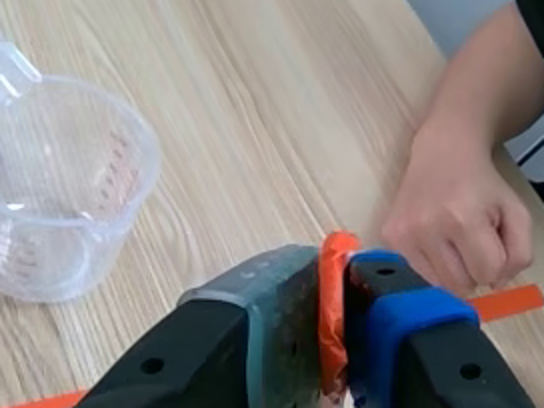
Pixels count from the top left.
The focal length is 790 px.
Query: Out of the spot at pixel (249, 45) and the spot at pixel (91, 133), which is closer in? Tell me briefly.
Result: Going with the spot at pixel (91, 133).
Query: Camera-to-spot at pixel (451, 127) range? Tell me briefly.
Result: I'd estimate 56.1 centimeters.
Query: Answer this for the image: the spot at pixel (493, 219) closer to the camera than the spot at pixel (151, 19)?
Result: yes
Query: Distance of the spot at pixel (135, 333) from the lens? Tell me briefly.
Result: The camera is 43.6 centimeters from the spot at pixel (135, 333).
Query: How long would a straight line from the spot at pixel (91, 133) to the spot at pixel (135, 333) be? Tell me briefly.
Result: Around 10.8 centimeters, point to point.
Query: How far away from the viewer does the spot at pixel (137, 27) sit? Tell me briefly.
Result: The camera is 59.6 centimeters from the spot at pixel (137, 27).
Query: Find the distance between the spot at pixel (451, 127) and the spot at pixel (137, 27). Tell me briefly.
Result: Roughly 23.7 centimeters.
